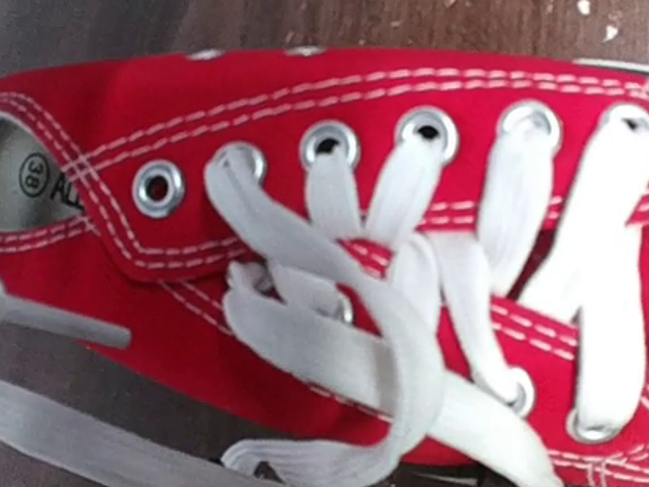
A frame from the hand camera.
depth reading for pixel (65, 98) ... 9.1cm
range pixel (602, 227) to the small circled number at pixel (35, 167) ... 10.4cm
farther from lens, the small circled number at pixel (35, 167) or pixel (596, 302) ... The small circled number at pixel (35, 167)
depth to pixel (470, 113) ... 7.5cm
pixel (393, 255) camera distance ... 7.7cm
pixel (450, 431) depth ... 7.2cm
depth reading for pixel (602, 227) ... 7.0cm
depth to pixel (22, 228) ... 9.6cm
